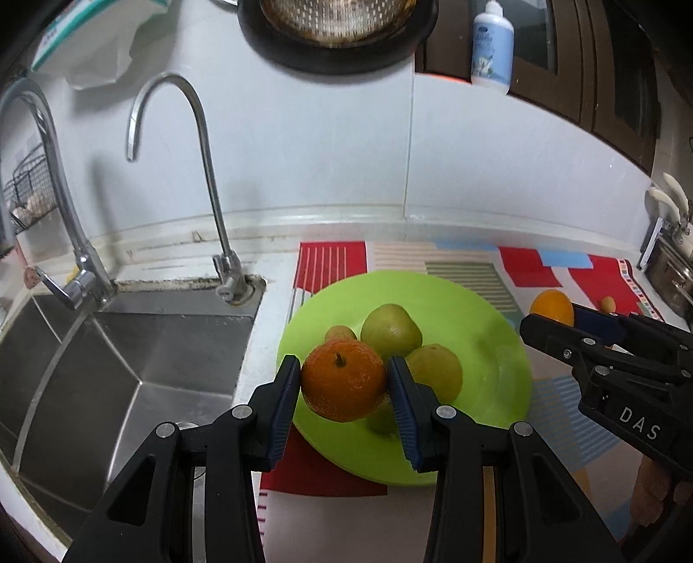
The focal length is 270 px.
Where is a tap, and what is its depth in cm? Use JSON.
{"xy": [234, 288], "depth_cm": 28.8}
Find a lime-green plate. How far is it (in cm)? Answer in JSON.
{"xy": [451, 315], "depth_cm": 25.8}
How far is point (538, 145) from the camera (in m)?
0.274
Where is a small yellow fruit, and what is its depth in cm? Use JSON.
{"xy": [340, 329], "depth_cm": 21.9}
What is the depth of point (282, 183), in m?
0.329
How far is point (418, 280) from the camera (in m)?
0.289
